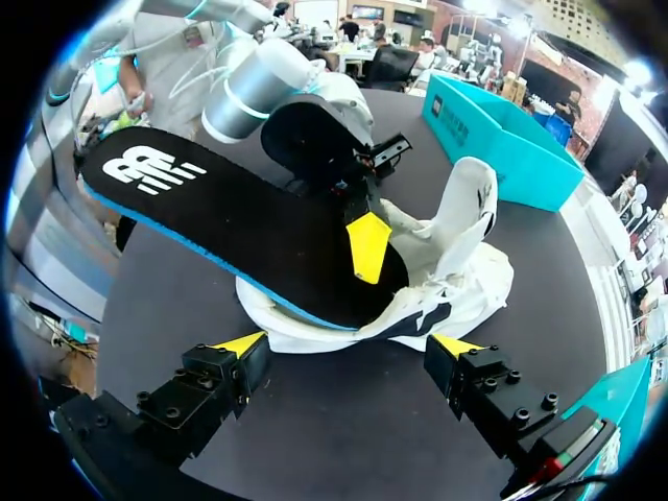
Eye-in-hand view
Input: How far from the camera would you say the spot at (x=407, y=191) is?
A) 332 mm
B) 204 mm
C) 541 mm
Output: A
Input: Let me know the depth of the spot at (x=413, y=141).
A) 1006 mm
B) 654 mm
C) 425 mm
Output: C
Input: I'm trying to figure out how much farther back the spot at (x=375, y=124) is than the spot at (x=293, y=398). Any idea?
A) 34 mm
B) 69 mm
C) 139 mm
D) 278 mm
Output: D
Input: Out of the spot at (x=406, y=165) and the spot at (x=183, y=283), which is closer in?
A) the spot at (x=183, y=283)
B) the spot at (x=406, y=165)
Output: A
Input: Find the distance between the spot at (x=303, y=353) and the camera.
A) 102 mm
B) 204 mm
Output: B
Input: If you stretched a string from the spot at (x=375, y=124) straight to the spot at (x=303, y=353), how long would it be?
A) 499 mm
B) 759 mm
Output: A
